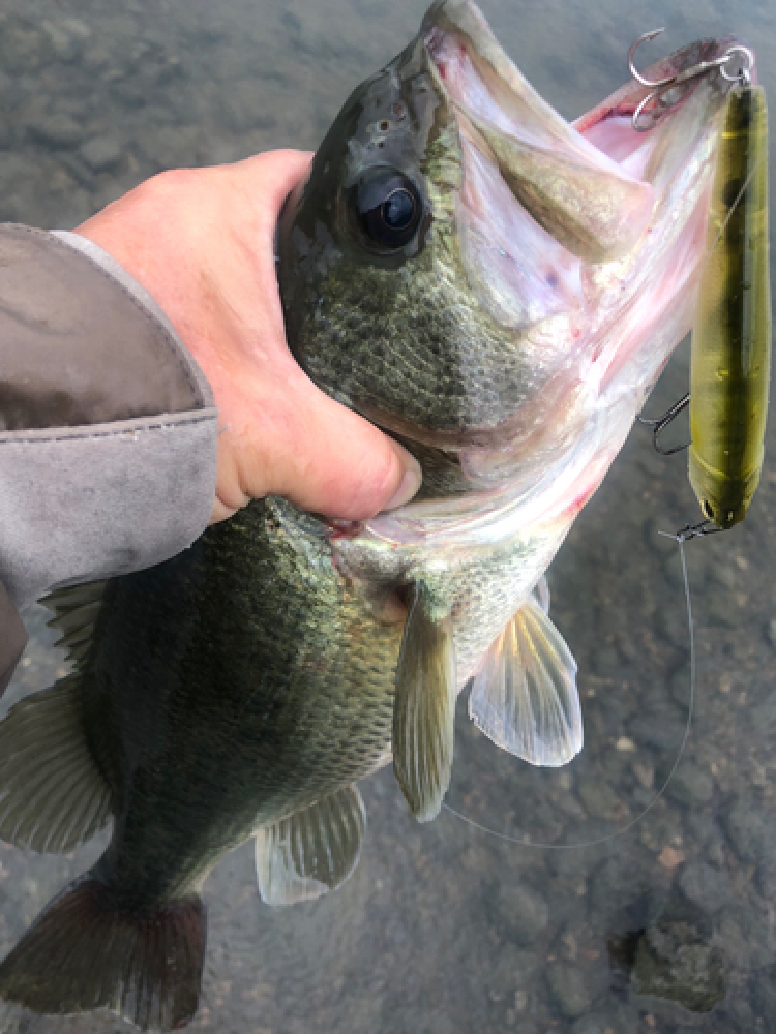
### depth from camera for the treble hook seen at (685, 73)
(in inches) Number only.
10.9

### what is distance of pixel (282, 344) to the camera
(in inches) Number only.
12.5

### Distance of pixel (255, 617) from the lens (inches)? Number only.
14.2

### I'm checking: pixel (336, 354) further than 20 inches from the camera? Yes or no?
No

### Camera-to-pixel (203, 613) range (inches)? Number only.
14.4

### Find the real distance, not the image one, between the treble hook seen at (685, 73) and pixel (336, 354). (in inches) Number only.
4.4

